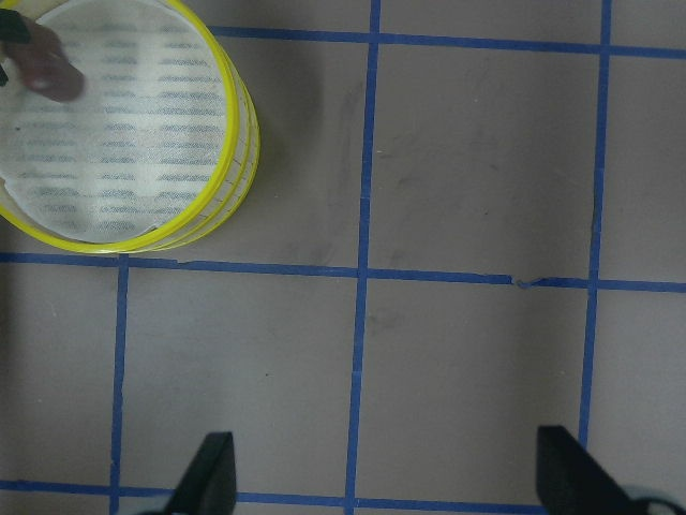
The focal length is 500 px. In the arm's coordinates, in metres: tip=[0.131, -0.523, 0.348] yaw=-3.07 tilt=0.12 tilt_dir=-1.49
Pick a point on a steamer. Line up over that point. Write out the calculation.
Steamer: at (241, 118)
Going straight down, the gripper lands at: (359, 324)
Error right in the image: about -0.093 m
Error up in the image: about 0.178 m
Image right, in the arm's axes = (cos(yaw), sin(yaw)) = (cos(-3.07), sin(-3.07)) = (-0.997, -0.072)
Image up, in the arm's axes = (-sin(yaw), cos(yaw)) = (0.072, -0.997)
Move = error right * image right + error up * image up = -0.093 * (-0.997, -0.072) + 0.178 * (0.072, -0.997) = (0.106, -0.171) m
Target = tip + move = (0.131, -0.523) + (0.106, -0.171) = (0.237, -0.694) m
Length of the move = sqrt(0.106^2 + (-0.171)^2) = 0.201 m
Lined up before the move (within 0.02 m)? 0.201 >= 0.02, so no
